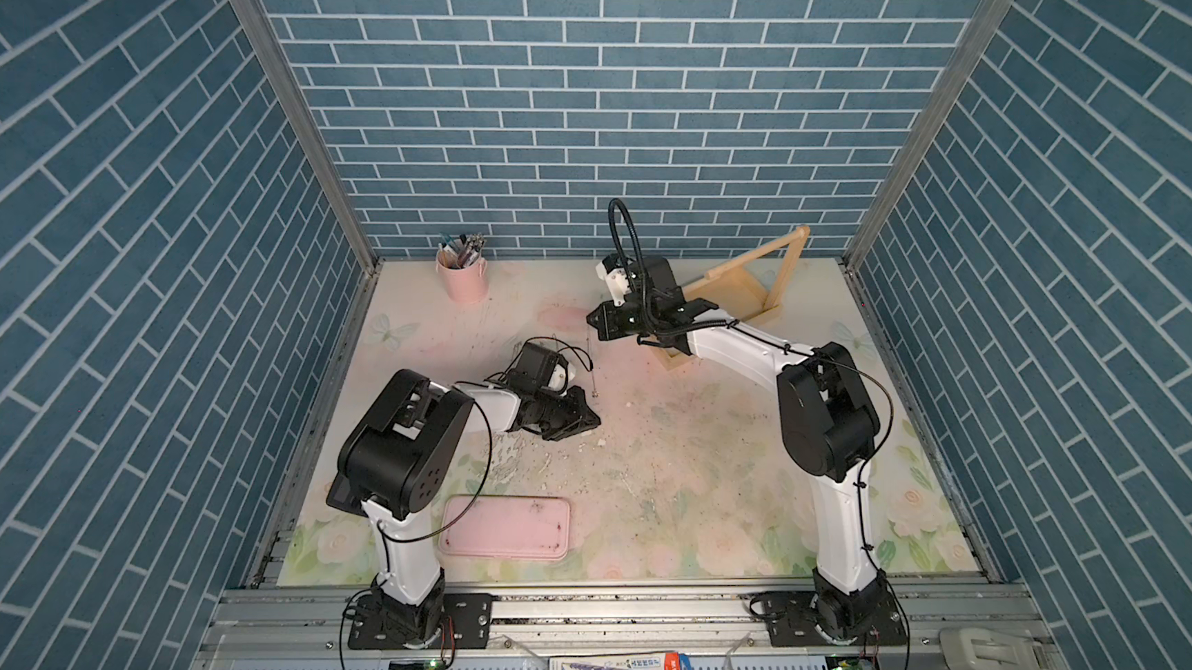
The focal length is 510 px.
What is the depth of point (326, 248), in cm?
108.6
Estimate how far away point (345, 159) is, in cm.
105.7
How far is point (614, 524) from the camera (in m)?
0.85
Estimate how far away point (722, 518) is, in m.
0.86
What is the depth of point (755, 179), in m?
1.10
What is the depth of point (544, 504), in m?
0.84
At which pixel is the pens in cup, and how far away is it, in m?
(465, 250), 1.020 m
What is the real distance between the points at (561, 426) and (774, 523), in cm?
39.1
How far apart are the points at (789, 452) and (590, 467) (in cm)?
40.3
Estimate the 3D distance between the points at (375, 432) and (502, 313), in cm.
61.8
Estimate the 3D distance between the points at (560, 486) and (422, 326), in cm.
47.0
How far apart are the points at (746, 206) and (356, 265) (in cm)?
93.4
